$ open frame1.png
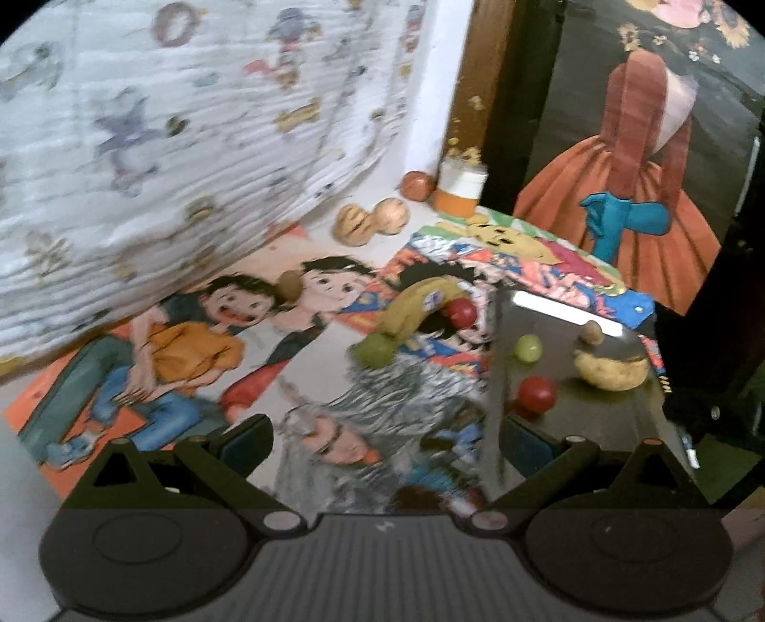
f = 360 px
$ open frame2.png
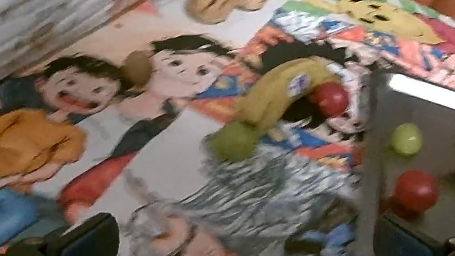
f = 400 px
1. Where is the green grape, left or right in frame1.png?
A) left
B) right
B
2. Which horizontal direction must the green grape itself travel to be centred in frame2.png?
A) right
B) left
B
